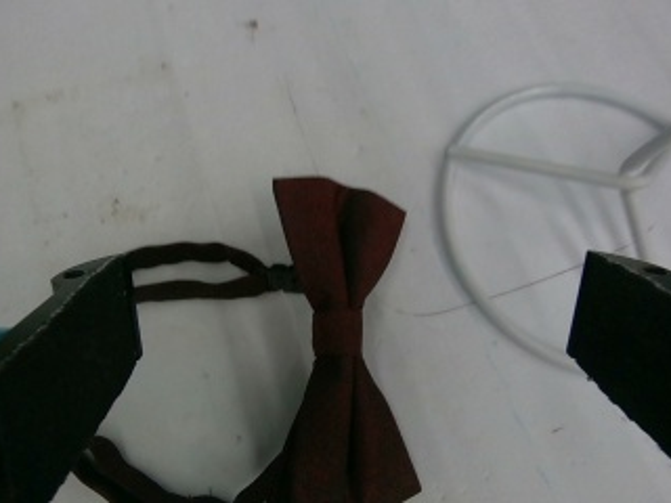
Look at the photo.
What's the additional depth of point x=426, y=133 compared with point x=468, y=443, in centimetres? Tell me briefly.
Behind point x=468, y=443, at a greater camera distance, sits point x=426, y=133, by 4.2 centimetres.
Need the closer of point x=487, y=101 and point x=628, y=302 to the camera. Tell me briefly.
Of point x=628, y=302 and point x=487, y=101, the one nearer the lens is point x=628, y=302.
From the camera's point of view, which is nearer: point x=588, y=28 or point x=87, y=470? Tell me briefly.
Looking at point x=588, y=28 and point x=87, y=470, what sits nearer the lens is point x=87, y=470.
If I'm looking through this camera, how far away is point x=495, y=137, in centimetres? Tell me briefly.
The z-distance from the camera to point x=495, y=137 is 22.1 centimetres.
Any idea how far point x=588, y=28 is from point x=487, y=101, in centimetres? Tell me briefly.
Taking depth into account, point x=588, y=28 and point x=487, y=101 are 7.7 centimetres apart.
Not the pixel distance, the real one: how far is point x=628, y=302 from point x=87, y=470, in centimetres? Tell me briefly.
The 3D distance between point x=628, y=302 and point x=87, y=470 comes to 17.2 centimetres.
